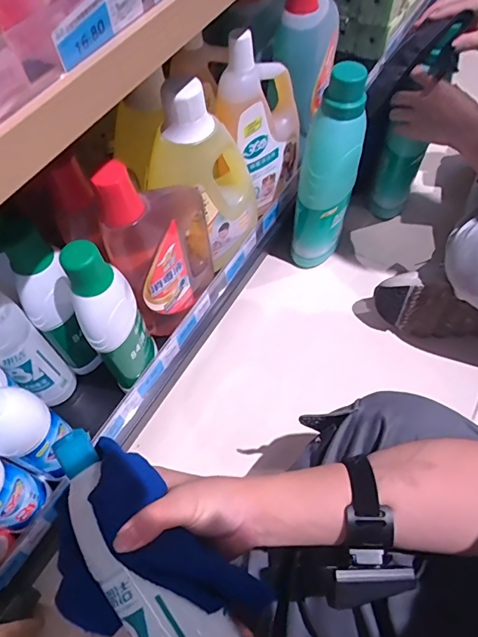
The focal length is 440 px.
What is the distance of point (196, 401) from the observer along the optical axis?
0.741m

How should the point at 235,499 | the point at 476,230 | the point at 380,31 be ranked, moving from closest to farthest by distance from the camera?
the point at 235,499 < the point at 476,230 < the point at 380,31

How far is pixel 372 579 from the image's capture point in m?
0.337

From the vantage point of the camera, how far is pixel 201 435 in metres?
0.723

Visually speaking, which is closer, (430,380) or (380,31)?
(430,380)

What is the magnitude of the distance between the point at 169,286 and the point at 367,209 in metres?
0.514

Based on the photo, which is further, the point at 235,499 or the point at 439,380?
the point at 439,380

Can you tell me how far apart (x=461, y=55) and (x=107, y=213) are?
2.012 ft

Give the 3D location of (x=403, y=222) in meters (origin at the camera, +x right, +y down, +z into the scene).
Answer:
(0.325, -0.189, 0.877)

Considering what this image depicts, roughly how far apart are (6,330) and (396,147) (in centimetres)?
67.7

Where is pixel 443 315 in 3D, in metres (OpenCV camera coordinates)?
(0.327, -0.005, 0.704)

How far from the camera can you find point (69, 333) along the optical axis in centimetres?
55.3

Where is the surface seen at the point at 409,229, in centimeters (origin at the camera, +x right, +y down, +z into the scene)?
(33.7, -17.5, 87.7)

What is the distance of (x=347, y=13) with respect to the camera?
101.2 cm

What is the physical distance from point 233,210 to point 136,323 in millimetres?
237

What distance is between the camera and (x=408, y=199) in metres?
0.871

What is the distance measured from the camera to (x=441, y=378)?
2.443 ft

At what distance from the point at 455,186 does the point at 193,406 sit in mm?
737

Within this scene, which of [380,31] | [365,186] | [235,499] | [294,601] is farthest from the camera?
[380,31]

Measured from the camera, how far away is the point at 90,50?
337 mm

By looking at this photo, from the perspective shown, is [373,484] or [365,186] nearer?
[373,484]

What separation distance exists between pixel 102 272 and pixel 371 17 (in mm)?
938

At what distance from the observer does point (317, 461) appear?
1.471 feet
